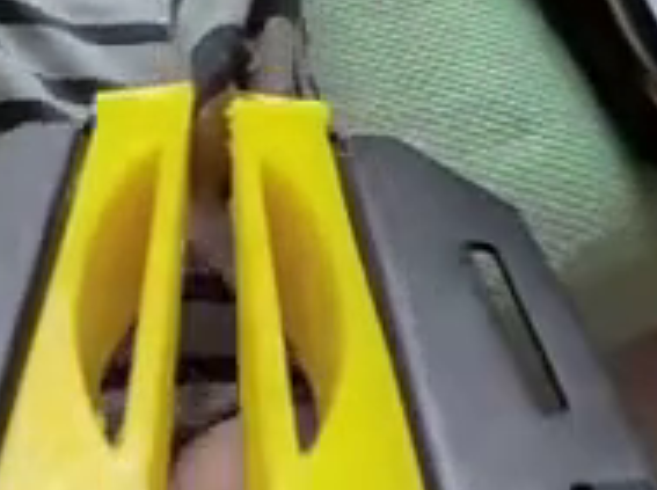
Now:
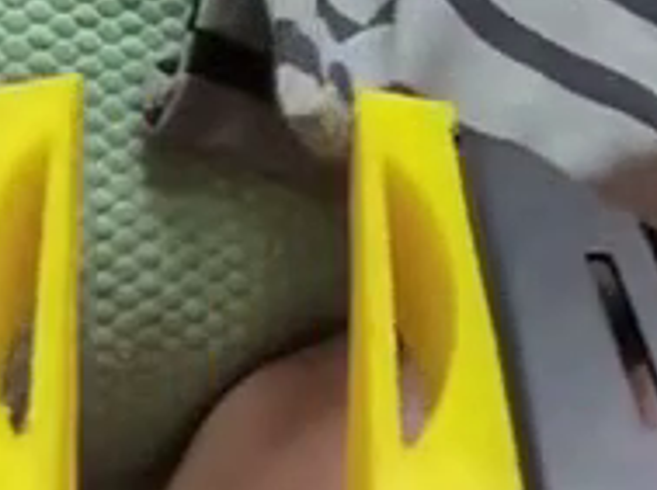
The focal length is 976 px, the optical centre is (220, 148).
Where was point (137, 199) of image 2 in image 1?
out of view
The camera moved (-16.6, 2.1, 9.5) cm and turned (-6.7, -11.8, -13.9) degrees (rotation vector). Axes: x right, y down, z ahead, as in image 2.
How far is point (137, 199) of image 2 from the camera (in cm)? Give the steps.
Match in image 1: out of view, so can't triangulate
Depth by eye ~ 29.4 cm
